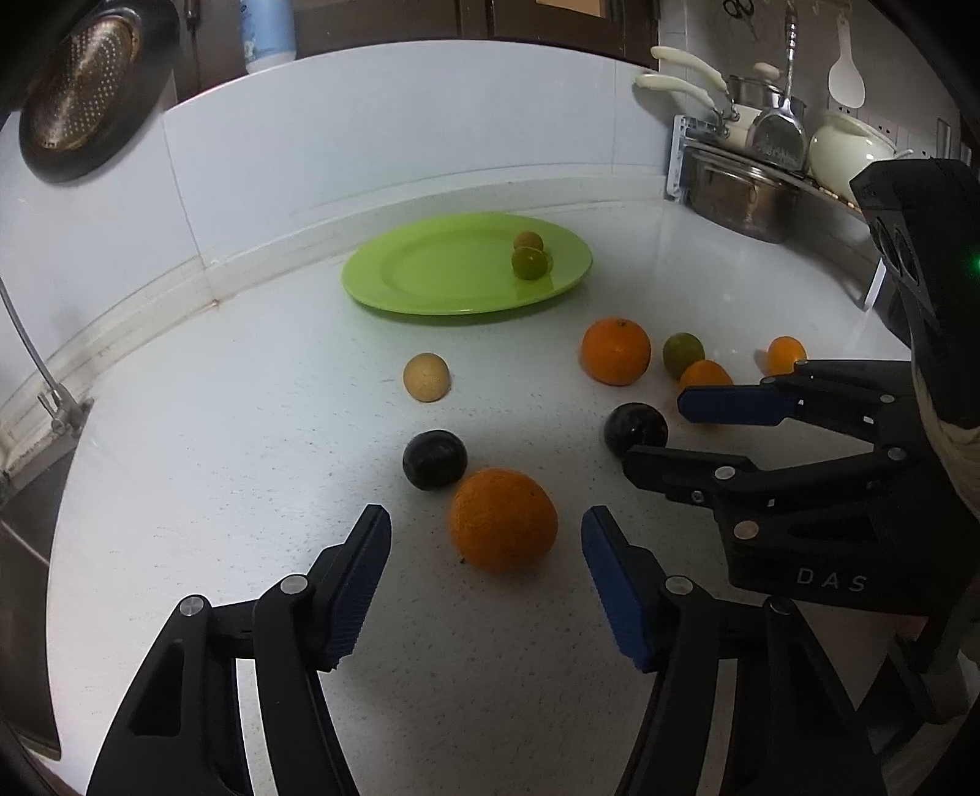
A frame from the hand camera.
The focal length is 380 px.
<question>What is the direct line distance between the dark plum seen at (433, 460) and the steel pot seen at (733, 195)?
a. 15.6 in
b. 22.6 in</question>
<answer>b.</answer>
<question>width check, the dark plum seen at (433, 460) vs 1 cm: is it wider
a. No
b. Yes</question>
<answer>b.</answer>
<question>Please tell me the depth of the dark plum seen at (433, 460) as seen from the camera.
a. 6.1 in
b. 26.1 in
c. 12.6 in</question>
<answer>a.</answer>
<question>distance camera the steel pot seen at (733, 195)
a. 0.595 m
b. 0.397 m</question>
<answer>b.</answer>
